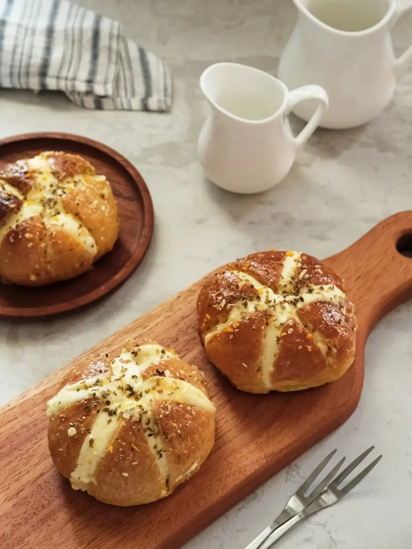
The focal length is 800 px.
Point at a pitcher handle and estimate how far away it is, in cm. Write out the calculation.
Location: (317, 114)
Opposite edges: (303, 144), (311, 84)
Span in pixels = sqrt((311 - 303)^2 + (144 - 84)^2) = 61 px
Actual span ≈ 4.3 cm
Distance = focal length * actual span / span in pixels = 800 * 4.3 / 61 = 56.4 cm
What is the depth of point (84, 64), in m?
0.668
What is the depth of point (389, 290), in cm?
55.2
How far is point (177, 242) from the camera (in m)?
0.604
